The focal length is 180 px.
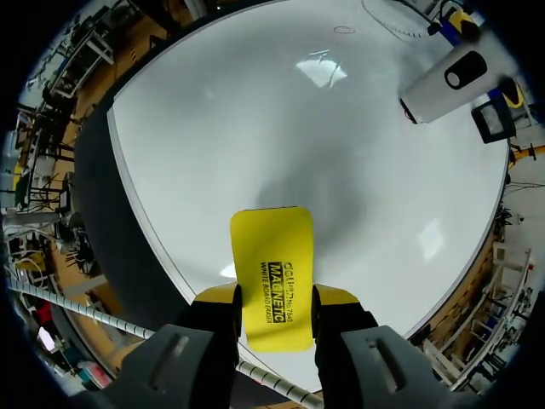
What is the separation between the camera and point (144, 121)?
0.541ft

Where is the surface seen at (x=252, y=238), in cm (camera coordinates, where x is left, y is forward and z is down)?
(1.3, 9.3, 1.6)

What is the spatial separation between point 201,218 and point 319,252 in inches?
4.64

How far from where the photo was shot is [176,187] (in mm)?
164

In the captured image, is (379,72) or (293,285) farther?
(379,72)

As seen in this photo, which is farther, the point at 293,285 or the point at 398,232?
the point at 398,232

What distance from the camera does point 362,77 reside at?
6.18 inches

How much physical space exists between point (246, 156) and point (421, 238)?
0.700ft

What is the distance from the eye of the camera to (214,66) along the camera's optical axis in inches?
6.38

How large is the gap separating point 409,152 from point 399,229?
89 mm

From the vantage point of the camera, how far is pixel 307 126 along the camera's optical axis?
16.0 centimetres

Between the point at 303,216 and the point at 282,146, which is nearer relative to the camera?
the point at 303,216

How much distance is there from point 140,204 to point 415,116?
1.168 feet

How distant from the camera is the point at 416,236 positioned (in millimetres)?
158

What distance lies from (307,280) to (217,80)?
21.9cm

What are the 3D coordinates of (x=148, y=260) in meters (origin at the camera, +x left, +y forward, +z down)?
(0.152, 0.167, 0.061)

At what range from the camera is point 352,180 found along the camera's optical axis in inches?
6.28

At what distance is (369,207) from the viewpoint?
0.159 m

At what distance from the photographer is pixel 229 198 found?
16.3 cm

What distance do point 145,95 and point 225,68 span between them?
12.5 centimetres

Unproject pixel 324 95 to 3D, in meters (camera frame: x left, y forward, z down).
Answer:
(-0.050, 0.159, -0.121)
